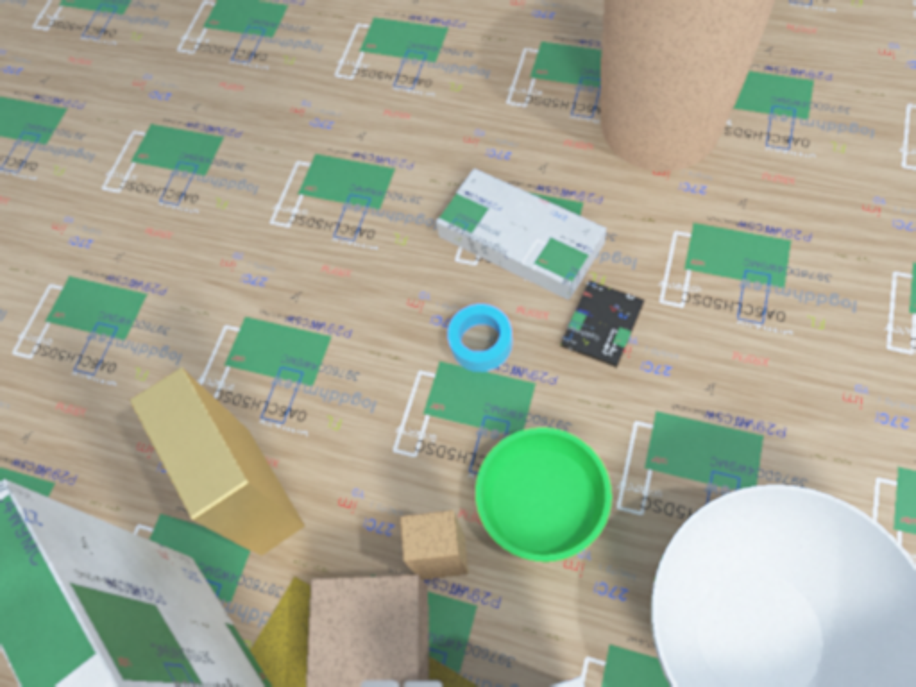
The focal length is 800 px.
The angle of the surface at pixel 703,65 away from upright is 2 degrees.
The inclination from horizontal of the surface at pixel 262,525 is 90 degrees.
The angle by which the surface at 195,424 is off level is 0 degrees.
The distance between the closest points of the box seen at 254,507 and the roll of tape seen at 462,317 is 0.160 m.
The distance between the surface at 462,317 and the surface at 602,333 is 0.106 m.
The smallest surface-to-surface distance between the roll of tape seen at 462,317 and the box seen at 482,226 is 0.041 m.
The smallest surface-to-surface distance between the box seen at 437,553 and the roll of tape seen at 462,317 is 0.124 m.
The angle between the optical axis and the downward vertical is 25 degrees.
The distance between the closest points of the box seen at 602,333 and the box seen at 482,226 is 0.006 m.
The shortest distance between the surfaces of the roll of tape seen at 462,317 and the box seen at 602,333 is 0.037 m.
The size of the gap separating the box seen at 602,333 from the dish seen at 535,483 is 0.071 m.
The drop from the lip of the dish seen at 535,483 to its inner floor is 0.021 m.
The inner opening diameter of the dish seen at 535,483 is 0.084 m.
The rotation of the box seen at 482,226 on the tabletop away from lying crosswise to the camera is 32 degrees.
